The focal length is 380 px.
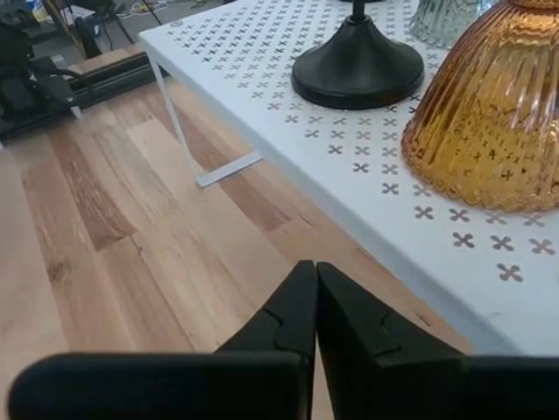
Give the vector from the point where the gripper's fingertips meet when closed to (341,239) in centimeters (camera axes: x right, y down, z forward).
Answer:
(4.2, 0.6, 20.9)

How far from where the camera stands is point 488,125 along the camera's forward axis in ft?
0.399

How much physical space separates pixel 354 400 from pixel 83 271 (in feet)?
1.044

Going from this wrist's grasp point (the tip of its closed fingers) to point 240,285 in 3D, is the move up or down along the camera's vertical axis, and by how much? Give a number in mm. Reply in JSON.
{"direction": "down", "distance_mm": 40}

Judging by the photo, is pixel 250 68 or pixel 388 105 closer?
pixel 388 105

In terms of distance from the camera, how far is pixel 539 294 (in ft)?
0.338

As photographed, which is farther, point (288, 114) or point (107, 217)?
point (107, 217)

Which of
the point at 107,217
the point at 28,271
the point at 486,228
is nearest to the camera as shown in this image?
the point at 486,228

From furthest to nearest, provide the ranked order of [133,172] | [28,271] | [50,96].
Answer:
[50,96], [133,172], [28,271]

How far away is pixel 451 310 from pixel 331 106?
4.30 inches

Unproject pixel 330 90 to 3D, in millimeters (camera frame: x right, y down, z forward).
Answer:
(24, -56, 177)

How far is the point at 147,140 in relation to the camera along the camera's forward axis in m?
0.456

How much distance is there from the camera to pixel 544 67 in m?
0.114

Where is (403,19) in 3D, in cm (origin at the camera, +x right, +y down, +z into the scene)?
(8.1, -12.5, 24.7)

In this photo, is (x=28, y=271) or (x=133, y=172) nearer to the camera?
(x=28, y=271)

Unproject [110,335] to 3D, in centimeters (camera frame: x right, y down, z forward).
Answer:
(-12.7, 9.3, 28.1)

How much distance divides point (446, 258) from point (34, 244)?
1.222 feet

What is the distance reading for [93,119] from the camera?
1.661 feet

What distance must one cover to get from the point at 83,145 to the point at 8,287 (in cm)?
20.5

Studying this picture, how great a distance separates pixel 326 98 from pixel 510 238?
10.0cm

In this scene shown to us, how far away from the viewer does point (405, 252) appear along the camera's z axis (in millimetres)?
118

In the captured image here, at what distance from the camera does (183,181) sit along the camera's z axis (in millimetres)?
395

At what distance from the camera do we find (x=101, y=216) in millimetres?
373

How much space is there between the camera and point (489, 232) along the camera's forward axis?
0.120m

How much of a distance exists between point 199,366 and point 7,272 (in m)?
0.384

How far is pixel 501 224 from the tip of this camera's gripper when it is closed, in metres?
0.064

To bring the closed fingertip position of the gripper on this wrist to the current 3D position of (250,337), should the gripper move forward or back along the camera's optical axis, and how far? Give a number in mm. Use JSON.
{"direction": "back", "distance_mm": 46}
